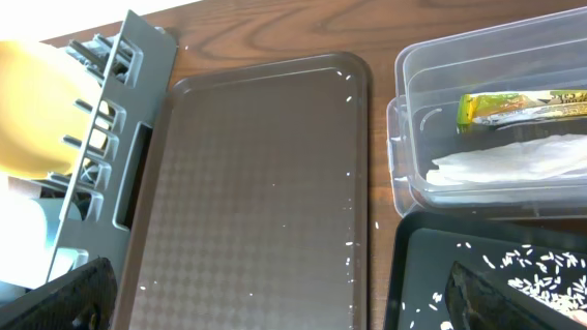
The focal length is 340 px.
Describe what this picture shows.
A wooden table seen from above holds an empty brown tray, a grey dish rack with dishes at the left, a clear bin with a few items in it and a black speckled tray at the lower right, with dark gripper fingers in the bottom corners.
Camera-to-point at <179, 127> range in meters? Round it. Format: JSON
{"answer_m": 0.47}
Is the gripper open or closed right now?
The gripper is open, with its two fingers far apart at the bottom corners.
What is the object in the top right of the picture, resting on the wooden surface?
A clear plastic bin
For this image, is the napkin @ <528, 162> less than 0.6 m away from the camera? Format: JSON
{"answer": true}
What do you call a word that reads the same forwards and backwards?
It is called a palindrome.
